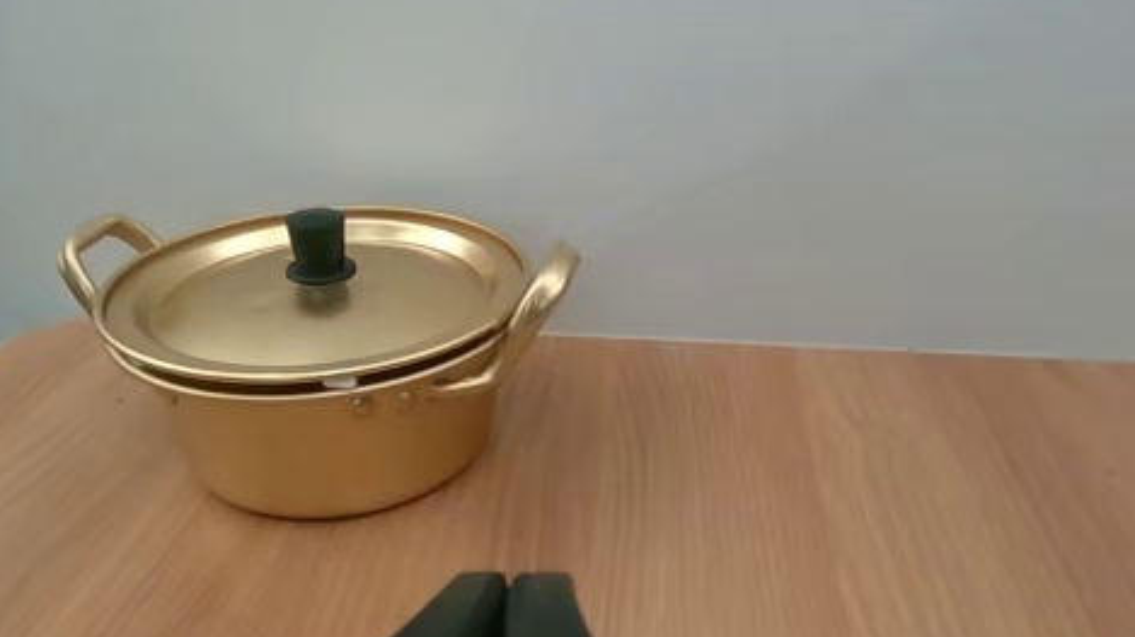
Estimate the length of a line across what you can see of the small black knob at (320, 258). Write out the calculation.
Physical size ≈ 3.0 cm
Opposite edges: (320, 209), (320, 287)
Size in pixels = 287 − 209 = 78 px
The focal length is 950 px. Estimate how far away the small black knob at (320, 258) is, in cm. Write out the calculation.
Depth = focal length × physical size ÷ size in pixels = 950 × 3.0 ÷ 78 = 36.5 cm
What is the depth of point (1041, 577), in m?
0.34
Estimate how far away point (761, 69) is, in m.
0.43
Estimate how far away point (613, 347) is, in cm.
49.7
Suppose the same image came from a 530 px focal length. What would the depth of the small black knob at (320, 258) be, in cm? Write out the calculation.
Depth = focal length × physical size ÷ size in pixels = 530 × 3.0 ÷ 78 = 20.4 cm
